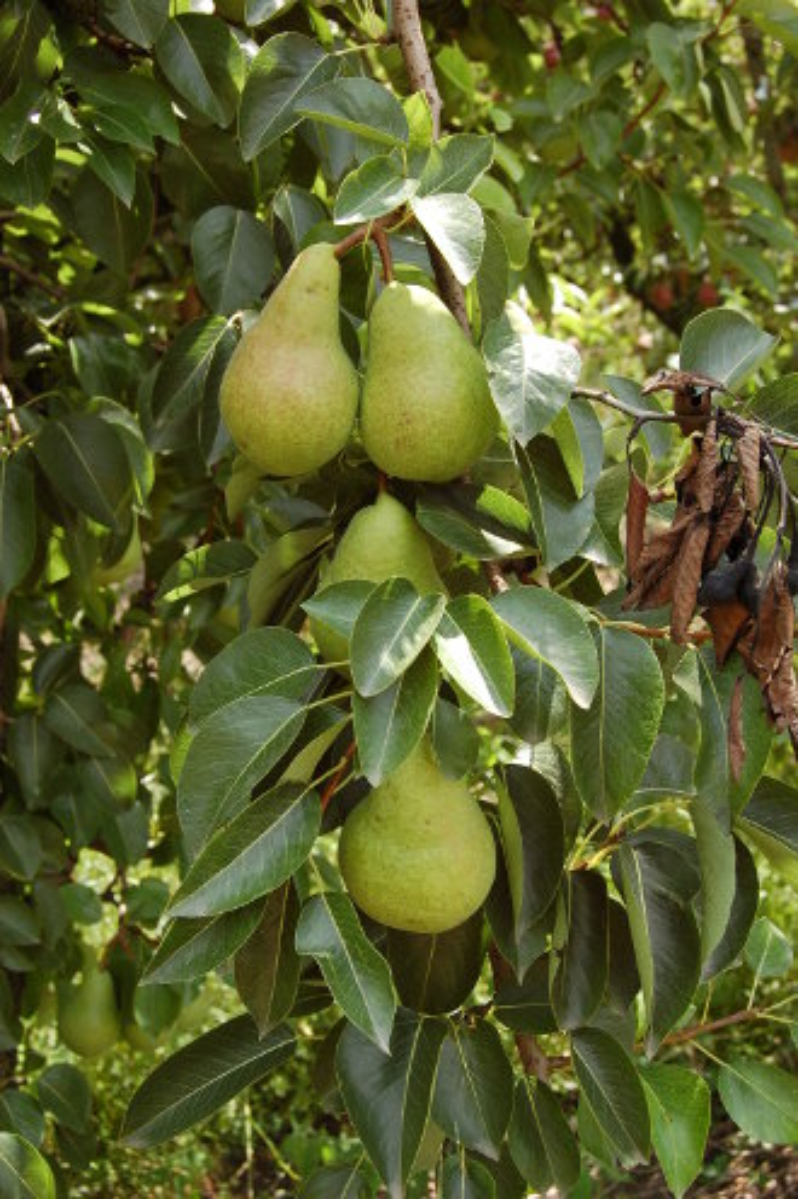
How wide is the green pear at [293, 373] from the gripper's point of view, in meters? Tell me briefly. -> Just about 0.057m.
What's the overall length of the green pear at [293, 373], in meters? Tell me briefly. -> Around 0.104m long.
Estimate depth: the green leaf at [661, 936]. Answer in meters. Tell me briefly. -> 1.066m from the camera.
